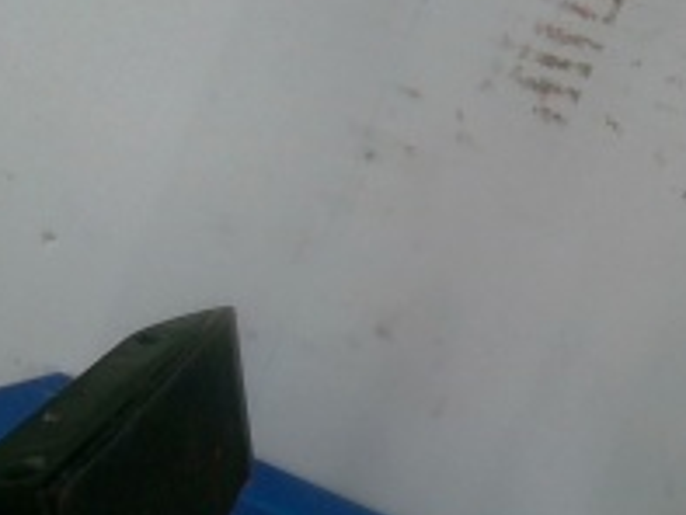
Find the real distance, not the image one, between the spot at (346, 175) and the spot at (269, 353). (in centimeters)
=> ~8.5 cm
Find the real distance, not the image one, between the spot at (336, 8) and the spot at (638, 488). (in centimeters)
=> ~24.5 cm
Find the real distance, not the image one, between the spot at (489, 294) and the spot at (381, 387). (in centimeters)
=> ~6.3 cm
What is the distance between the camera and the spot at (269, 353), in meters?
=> Depth: 0.346 m.
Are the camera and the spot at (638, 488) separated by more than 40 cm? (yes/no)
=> No.
